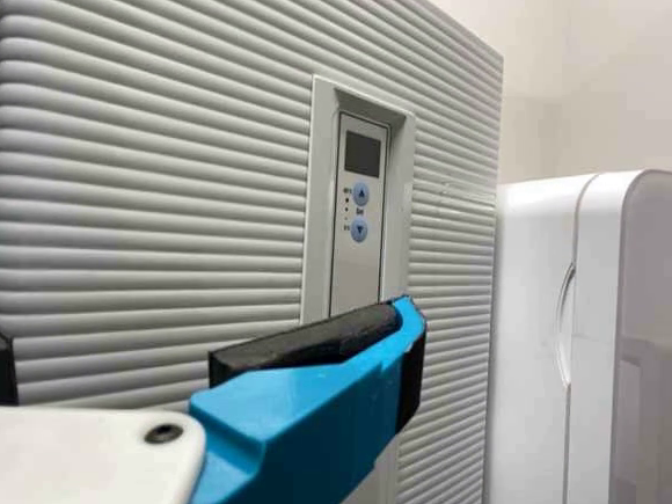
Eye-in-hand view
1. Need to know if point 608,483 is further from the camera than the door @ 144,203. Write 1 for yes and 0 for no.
1
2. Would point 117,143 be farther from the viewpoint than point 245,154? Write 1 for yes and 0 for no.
0
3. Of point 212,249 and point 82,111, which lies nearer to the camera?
Point 82,111.
